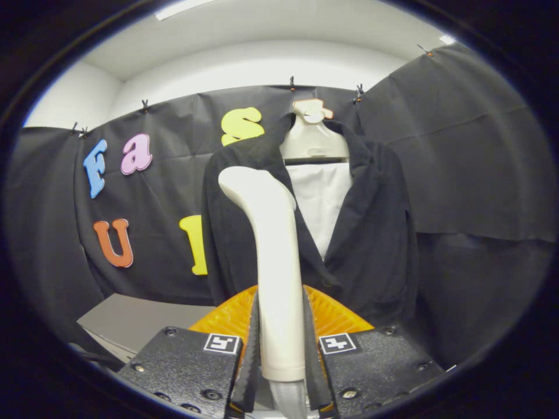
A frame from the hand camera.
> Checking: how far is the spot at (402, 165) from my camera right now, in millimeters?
589
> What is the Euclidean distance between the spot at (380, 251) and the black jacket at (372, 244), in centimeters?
2.7
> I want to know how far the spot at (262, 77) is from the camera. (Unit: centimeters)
76.3
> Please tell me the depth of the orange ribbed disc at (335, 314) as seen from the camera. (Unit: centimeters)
8.9
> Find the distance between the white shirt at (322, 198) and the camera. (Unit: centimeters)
32.1
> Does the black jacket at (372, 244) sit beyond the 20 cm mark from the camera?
yes
